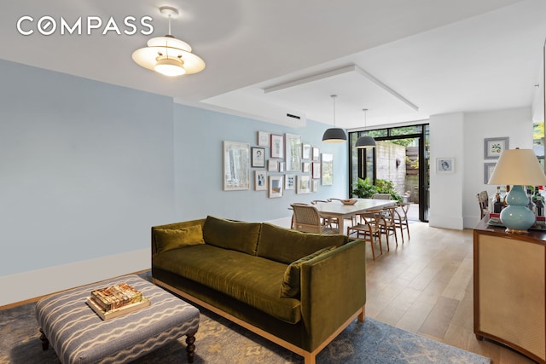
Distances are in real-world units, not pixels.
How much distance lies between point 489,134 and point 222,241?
652cm

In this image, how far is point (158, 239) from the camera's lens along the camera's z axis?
3180 mm

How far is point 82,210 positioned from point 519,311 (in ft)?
14.4

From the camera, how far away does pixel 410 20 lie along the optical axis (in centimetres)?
216

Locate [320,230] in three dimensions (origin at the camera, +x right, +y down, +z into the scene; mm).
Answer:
(676, 695, 4031)

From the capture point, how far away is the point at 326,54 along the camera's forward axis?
9.18 ft

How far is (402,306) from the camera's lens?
9.11 ft

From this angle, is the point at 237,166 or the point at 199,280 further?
the point at 237,166

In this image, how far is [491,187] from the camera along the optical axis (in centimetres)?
639

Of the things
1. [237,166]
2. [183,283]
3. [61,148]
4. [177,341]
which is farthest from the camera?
[237,166]

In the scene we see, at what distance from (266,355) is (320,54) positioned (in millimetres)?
2686

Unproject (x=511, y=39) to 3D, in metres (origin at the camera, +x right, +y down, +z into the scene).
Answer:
(2.51, -1.50, 2.97)

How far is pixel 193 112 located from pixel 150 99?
31.2 inches

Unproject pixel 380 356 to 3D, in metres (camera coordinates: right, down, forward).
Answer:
(0.76, 1.25, 2.01)

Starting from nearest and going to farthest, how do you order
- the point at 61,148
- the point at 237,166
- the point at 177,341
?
the point at 177,341
the point at 61,148
the point at 237,166

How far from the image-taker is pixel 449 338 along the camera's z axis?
2.25 meters

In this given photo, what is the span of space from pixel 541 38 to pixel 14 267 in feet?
19.9

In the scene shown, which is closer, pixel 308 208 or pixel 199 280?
pixel 199 280

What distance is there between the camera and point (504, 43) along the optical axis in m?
3.07

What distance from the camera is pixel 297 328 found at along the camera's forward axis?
1884 millimetres

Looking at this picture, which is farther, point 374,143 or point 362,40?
point 374,143

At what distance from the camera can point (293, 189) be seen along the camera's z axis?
6750mm

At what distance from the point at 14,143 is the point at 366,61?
162 inches
